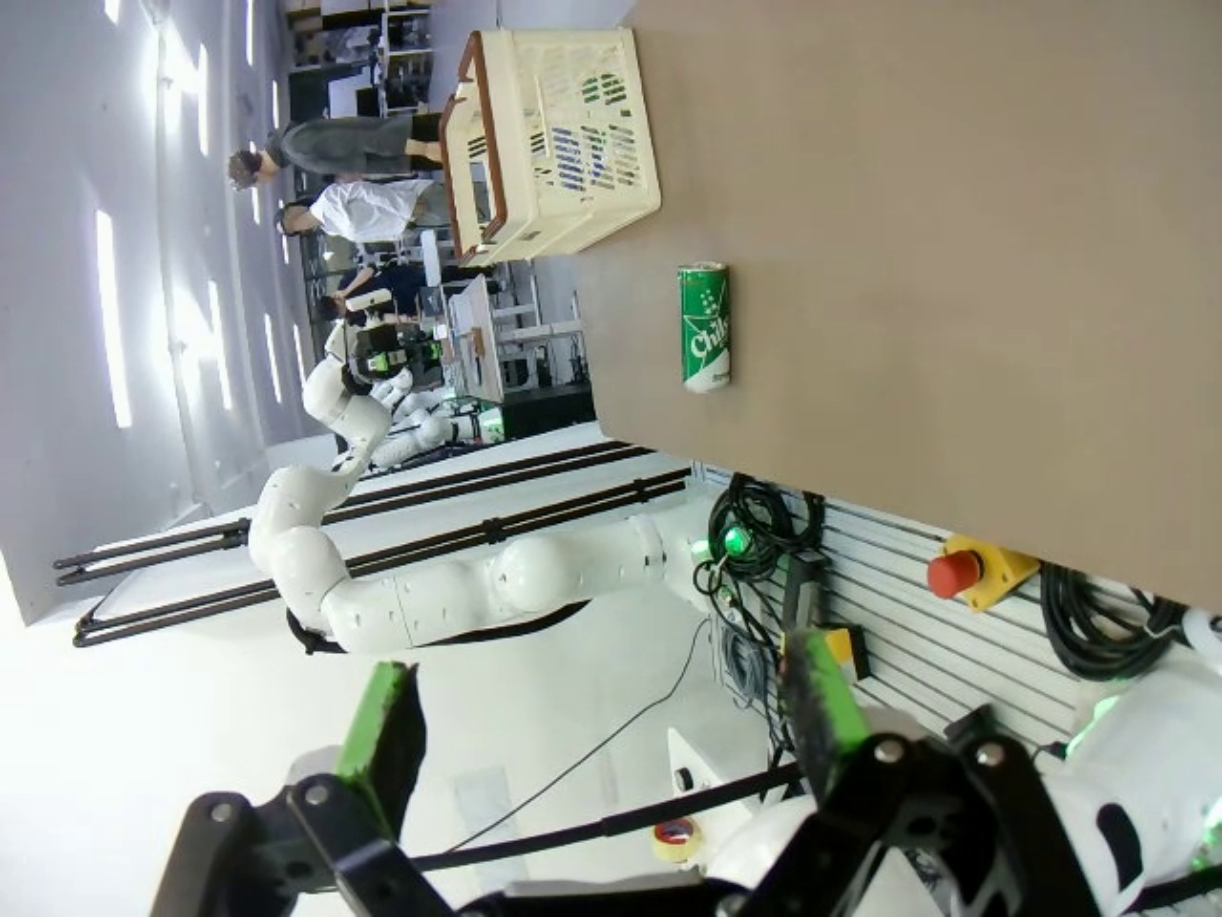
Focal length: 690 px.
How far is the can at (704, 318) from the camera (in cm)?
73.9
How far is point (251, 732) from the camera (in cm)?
163.4
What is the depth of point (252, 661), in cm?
162.3
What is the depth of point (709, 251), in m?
0.728
